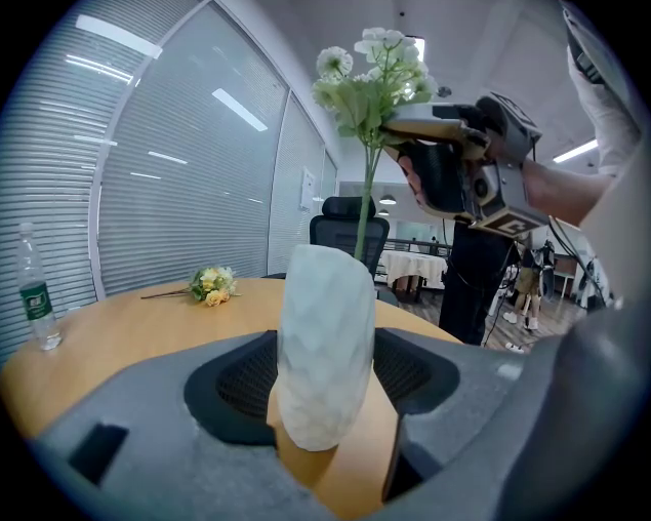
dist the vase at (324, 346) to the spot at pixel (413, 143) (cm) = 19
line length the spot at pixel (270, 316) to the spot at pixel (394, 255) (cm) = 219
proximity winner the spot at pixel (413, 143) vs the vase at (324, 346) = vase at (324, 346)
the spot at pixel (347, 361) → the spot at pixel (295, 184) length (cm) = 172
